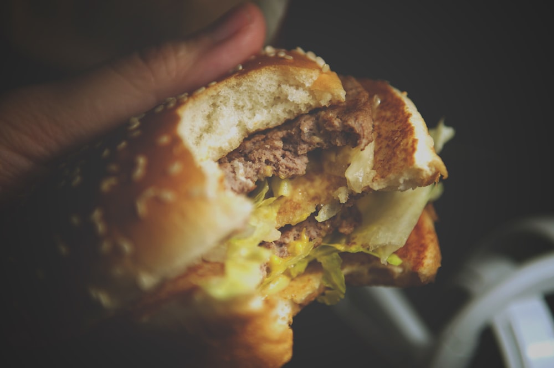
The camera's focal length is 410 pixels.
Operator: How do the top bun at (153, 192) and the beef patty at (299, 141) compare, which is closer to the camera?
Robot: top bun
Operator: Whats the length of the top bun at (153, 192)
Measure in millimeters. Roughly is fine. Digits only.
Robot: 88
